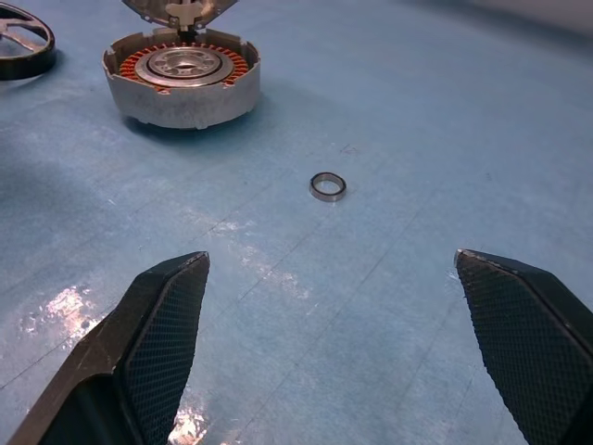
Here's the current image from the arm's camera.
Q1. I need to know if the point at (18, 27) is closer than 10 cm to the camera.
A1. no

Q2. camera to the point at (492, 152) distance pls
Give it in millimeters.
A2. Its depth is about 251 mm.

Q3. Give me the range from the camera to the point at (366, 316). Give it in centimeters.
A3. Its depth is about 15.8 cm.

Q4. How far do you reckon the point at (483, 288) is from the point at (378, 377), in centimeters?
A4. 6.9 cm or so.

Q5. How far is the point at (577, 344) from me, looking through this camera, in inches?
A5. About 2.4 in from the camera.

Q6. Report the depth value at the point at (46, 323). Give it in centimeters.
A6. It's 14.2 cm away.

